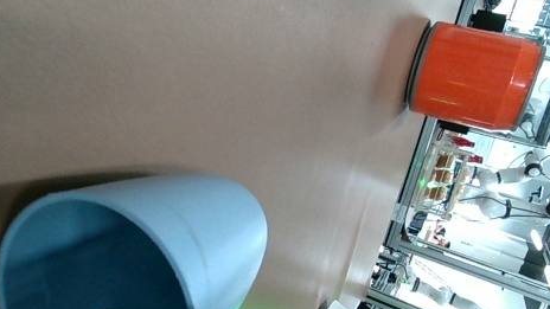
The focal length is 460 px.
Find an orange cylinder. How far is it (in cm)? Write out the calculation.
Position in the image: (472, 78)
Edges: (463, 123), (485, 30)
Span in pixels = √((485 − 463)² + (123 − 30)²) = 96 px
Actual span ≈ 17.5 cm
Distance from the camera = focal length × actual span ÷ span in pixels = 460 × 17.5 ÷ 96 = 83.9 cm
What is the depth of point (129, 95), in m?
0.192
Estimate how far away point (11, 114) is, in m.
0.145
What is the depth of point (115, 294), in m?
0.196
